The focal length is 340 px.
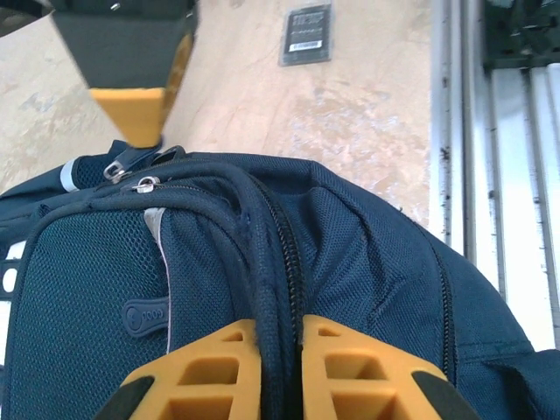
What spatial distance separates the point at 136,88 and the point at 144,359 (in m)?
0.125

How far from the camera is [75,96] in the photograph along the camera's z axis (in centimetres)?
44.4

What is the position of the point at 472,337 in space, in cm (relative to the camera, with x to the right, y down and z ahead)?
(8.3, 5.5, 14.4)

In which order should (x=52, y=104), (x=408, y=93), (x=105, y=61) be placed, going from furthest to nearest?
1. (x=52, y=104)
2. (x=408, y=93)
3. (x=105, y=61)

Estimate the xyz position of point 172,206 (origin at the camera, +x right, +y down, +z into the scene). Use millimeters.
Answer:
(-43, -1, 141)

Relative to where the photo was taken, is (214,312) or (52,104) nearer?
(214,312)

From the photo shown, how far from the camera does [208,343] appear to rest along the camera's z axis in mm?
75

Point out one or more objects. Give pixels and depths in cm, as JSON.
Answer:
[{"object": "student bag", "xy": [367, 271], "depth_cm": 13.9}, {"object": "dark flat card", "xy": [306, 35], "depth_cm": 37.7}, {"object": "table", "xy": [367, 113], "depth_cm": 32.1}]

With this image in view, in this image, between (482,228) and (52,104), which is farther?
(52,104)

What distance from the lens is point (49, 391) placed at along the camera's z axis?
14.7 centimetres

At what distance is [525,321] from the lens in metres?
0.218

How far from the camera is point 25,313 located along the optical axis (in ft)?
0.503

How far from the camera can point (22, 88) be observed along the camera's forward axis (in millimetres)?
483

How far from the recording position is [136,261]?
146mm

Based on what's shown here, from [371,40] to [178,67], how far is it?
0.852 ft

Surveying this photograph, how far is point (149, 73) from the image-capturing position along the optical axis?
166mm

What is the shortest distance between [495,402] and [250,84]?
0.342m

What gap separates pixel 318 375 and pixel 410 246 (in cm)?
10.0
